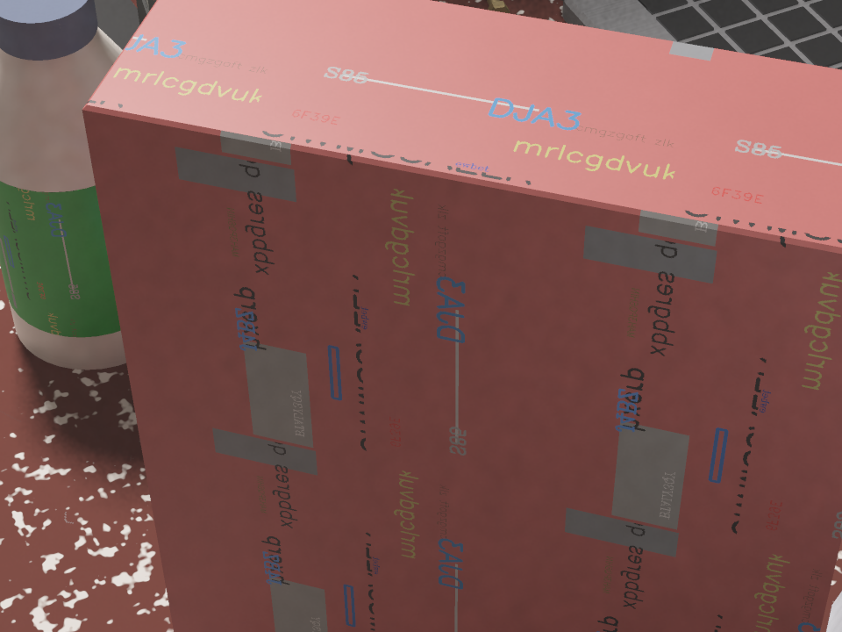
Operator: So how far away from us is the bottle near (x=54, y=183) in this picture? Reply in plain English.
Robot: The distance between the lens and the bottle near (x=54, y=183) is 55.2 cm.
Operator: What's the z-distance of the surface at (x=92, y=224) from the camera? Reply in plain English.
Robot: Along the camera's viewing axis, the surface at (x=92, y=224) is 56.6 cm out.
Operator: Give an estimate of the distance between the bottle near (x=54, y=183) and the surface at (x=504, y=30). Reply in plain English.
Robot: The distance separating the bottle near (x=54, y=183) and the surface at (x=504, y=30) is roughly 20.7 cm.
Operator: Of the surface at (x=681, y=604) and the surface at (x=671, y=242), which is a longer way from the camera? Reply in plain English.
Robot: In this photo, of the surface at (x=681, y=604) and the surface at (x=671, y=242), the more distant one is the surface at (x=681, y=604).
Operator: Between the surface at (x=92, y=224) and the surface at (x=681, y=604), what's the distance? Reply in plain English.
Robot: The direct distance between the surface at (x=92, y=224) and the surface at (x=681, y=604) works out to 23.1 cm.
